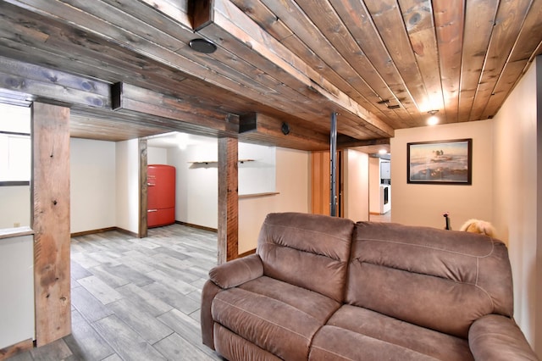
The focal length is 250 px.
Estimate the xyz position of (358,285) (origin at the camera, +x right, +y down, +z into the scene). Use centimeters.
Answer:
(64, 76, 179)

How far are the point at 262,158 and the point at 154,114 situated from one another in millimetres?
2780

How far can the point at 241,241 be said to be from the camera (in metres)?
4.14

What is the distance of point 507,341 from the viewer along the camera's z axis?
1151mm

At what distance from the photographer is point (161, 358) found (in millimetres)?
1854

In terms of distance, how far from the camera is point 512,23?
53.6 inches

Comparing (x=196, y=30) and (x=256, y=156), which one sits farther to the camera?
(x=256, y=156)

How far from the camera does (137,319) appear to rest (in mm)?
2334

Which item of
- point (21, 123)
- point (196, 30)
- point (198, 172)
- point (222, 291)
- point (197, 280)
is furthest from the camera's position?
point (198, 172)

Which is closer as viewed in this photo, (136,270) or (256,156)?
(136,270)

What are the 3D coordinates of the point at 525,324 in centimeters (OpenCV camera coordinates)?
(202, 114, 196)

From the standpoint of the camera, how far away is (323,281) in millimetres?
1915

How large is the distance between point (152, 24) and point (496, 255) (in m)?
2.28

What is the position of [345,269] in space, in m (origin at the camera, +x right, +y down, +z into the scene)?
(0.58, 0.69, 1.92)

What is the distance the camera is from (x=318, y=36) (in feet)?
4.82

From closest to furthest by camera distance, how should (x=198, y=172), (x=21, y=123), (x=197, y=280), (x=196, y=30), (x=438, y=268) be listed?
(x=196, y=30), (x=438, y=268), (x=197, y=280), (x=21, y=123), (x=198, y=172)

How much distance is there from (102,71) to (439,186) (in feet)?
15.4

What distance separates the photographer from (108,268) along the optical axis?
3.58 meters

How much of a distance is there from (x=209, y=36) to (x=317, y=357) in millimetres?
1764

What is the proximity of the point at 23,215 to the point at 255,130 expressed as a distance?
4551 millimetres

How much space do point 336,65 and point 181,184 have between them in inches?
226

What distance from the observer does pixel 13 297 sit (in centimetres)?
192
